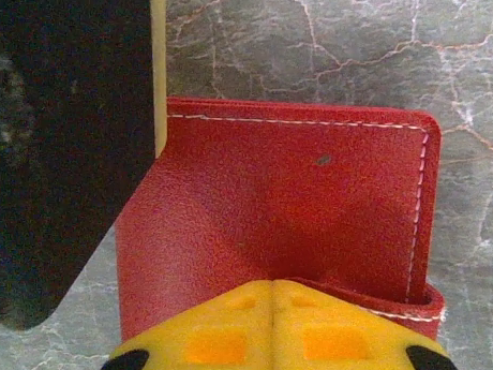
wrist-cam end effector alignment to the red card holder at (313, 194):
0.009 meters to the right, 0.018 meters up
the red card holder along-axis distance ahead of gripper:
0.015 meters
